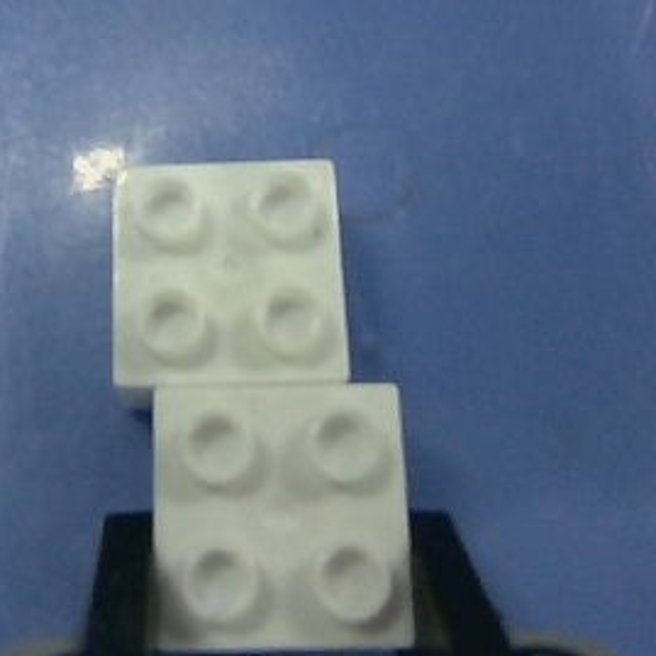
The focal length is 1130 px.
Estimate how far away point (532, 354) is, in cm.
17.1
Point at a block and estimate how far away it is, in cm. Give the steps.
Location: (281, 523)
Endpoints: (279, 385), (285, 648)
Span in pixels = sqrt((285 - 279)**2 + (648 - 385)**2) = 263 px
Actual span ~ 3.2 cm
Depth = focal length * actual span / span in pixels = 1130 * 3.2 / 263 = 13.7 cm
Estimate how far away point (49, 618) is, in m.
0.16
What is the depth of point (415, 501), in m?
0.16
